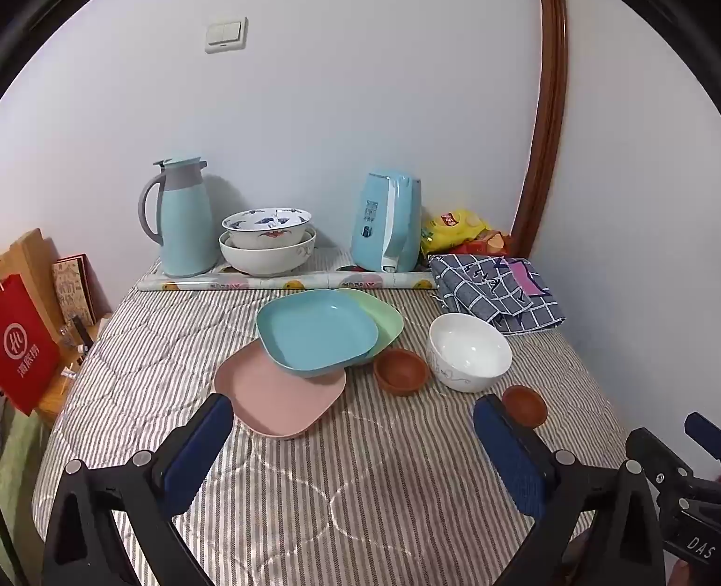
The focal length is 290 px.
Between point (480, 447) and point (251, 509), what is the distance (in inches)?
10.45

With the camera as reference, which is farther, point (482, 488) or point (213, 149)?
point (213, 149)

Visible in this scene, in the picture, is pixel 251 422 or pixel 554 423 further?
pixel 554 423

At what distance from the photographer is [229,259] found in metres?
0.494

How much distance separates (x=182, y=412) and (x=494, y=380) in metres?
0.392

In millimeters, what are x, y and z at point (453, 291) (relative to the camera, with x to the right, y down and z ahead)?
(167, -4, 498)

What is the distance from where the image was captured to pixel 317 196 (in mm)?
640

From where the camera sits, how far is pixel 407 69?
0.507 meters

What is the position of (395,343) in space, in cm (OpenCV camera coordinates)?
(5.4, 7.7, 43.1)

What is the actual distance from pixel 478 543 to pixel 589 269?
2.075 ft

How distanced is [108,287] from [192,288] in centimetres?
45.0

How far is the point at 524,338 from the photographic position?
48.0cm

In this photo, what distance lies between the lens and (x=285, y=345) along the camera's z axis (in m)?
0.360

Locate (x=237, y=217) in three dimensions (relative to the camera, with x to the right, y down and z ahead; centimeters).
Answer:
(-26.4, -16.7, 56.9)

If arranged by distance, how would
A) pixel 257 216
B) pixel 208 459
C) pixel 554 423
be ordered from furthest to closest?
pixel 257 216
pixel 554 423
pixel 208 459

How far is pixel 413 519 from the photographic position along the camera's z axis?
0.215m

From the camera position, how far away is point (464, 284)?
48.7 cm

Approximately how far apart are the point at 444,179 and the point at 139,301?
2.438ft

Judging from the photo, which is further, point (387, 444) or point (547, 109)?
point (547, 109)

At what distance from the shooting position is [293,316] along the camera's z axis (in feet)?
1.307

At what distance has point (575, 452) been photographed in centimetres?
27.4

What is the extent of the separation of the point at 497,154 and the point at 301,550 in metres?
0.874

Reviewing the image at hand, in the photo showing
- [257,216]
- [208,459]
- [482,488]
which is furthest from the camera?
[257,216]
